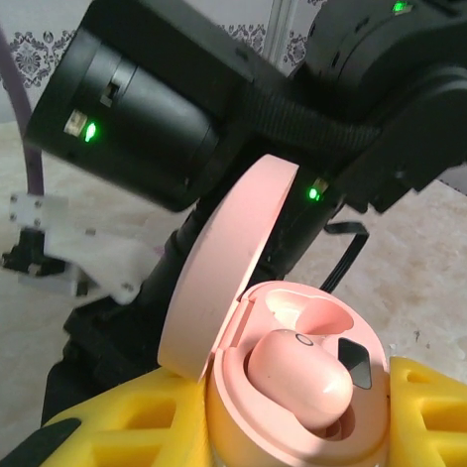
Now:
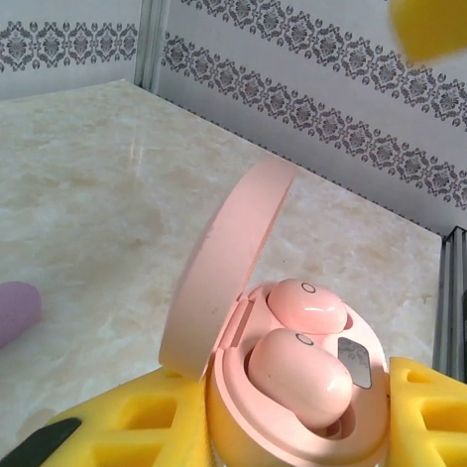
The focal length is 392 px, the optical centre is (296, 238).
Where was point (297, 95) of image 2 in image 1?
hidden
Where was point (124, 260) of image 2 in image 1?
hidden
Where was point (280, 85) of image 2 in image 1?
hidden
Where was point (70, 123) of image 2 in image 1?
hidden
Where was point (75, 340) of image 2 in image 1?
hidden
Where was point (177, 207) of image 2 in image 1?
hidden
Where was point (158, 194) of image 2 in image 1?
hidden
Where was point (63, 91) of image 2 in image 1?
hidden
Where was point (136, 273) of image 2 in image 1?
hidden
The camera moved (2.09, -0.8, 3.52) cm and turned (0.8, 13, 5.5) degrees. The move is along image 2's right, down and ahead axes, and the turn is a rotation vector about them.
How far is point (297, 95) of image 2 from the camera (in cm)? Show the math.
In image 1: hidden, so can't triangulate
Depth by eye ≈ 76.5 cm
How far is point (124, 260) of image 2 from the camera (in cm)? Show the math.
In image 1: hidden, so can't triangulate
Depth by eye ≈ 41.3 cm
